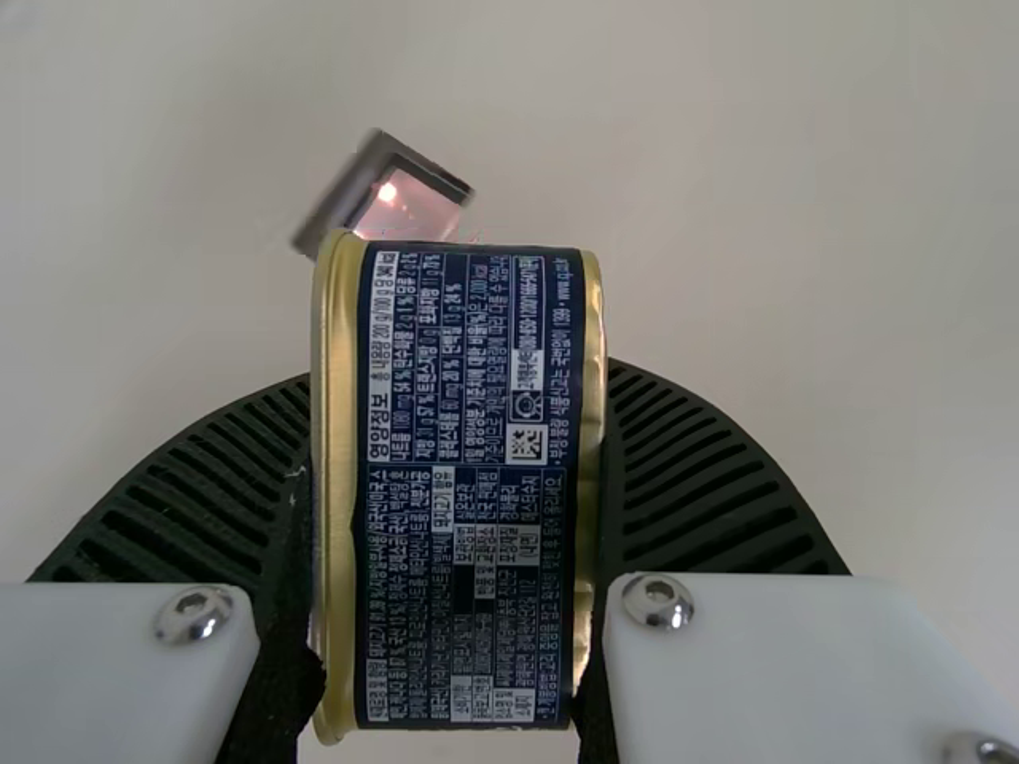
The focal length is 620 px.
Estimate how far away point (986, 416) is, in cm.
25.4
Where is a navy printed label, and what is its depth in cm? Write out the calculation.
Pixel: (468, 330)
Edges: (460, 724), (473, 248)
Size in pixels = √((473 − 460)² + (724 − 248)²) = 476 px
True size ≈ 7.9 cm
Distance from the camera = focal length × true size ÷ size in pixels = 620 × 7.9 ÷ 476 = 10.3 cm
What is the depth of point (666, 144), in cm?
27.3
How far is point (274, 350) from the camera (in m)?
0.26
